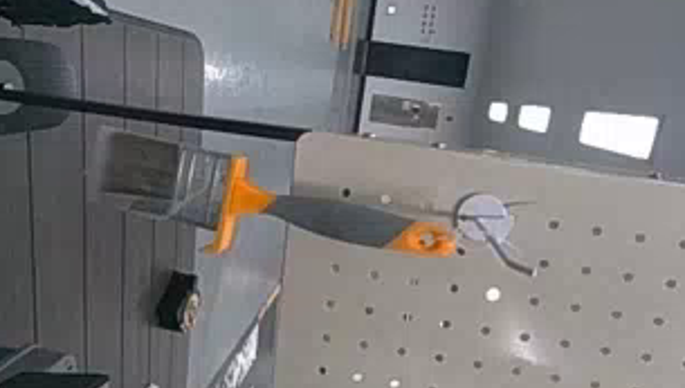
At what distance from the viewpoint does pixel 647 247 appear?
32.9 cm

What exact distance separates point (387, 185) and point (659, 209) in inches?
7.14

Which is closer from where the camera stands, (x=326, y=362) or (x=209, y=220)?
(x=209, y=220)

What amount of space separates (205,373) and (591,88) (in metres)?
3.587

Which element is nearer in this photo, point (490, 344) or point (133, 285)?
point (490, 344)

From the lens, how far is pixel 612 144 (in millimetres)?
3449

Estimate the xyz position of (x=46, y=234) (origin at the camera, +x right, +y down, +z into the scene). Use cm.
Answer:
(-30.8, 4.2, 50.1)

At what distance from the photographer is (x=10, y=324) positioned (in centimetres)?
46.9

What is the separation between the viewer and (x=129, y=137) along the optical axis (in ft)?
1.004

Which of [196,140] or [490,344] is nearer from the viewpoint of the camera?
[490,344]

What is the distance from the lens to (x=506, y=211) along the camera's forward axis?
1.093 feet

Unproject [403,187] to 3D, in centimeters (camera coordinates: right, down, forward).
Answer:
(4.2, -0.4, 34.0)

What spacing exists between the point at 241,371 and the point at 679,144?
11.733 ft

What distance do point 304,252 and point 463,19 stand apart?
642.5 cm

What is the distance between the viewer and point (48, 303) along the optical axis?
0.518m

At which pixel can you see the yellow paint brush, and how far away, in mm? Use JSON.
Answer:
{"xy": [335, 223], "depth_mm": 291}

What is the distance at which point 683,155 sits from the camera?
8.940ft

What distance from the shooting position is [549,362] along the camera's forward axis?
35.5cm
